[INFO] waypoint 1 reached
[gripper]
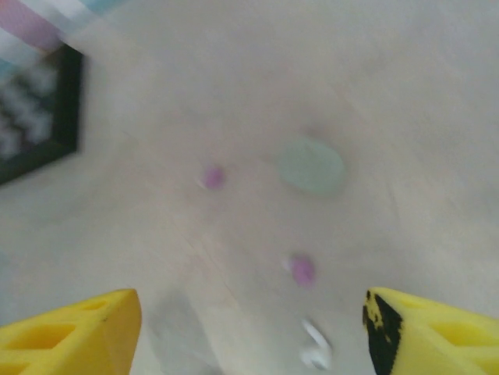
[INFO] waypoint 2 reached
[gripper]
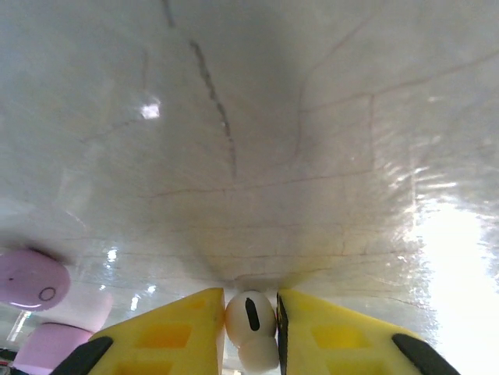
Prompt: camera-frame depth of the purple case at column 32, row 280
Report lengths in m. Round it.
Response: 0.08 m

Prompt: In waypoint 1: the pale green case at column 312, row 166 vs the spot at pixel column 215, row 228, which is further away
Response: The spot at pixel column 215, row 228

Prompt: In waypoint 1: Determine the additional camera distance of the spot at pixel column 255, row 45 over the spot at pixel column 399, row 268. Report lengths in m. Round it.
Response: 0.11 m

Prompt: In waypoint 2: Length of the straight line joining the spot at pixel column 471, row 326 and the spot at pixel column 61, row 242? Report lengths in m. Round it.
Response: 0.13 m

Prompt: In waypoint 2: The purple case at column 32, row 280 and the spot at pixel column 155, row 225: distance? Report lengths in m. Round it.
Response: 0.05 m

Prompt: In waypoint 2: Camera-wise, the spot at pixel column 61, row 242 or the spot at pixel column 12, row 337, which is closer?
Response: The spot at pixel column 61, row 242

